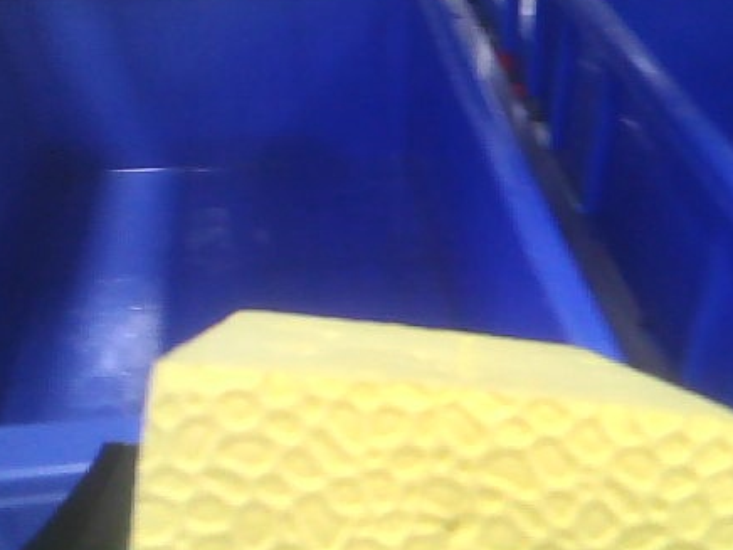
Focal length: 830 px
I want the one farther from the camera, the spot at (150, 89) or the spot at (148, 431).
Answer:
The spot at (150, 89), it's more distant.
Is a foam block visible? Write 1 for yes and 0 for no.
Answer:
1
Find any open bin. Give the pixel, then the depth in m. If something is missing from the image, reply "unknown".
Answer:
(298, 81), 0.708 m
